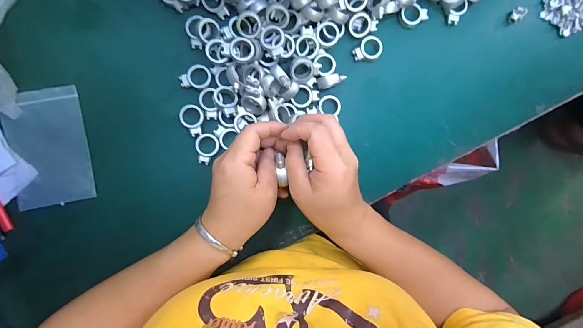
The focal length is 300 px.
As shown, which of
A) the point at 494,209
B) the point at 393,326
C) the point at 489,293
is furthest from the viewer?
the point at 494,209

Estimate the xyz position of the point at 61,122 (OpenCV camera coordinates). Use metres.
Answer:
(-0.252, -0.046, 0.324)

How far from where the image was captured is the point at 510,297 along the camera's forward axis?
1081 mm

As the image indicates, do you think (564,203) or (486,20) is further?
(564,203)

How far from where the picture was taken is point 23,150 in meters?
0.321

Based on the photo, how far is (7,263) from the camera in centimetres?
32.5

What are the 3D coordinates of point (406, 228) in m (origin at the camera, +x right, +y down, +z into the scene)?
(0.411, 0.229, 1.057)

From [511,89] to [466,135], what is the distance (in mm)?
84

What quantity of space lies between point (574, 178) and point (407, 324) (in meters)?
1.297

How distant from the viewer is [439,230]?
1.042 meters

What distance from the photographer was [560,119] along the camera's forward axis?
98.6 cm

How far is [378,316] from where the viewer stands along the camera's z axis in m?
0.233

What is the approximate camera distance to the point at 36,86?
1.040ft

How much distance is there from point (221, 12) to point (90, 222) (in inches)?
10.95

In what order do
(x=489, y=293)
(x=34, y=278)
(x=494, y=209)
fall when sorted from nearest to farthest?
(x=489, y=293) → (x=34, y=278) → (x=494, y=209)

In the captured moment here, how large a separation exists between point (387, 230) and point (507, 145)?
3.227ft

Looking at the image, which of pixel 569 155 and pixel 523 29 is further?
pixel 569 155

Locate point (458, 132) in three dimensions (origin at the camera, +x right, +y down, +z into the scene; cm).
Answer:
(20.6, -3.9, 36.5)

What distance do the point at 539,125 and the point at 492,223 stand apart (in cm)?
40.2

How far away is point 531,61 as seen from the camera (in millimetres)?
373

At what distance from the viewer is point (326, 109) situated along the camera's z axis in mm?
346

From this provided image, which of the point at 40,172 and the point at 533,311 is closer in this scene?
the point at 40,172

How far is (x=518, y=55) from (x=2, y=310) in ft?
2.217
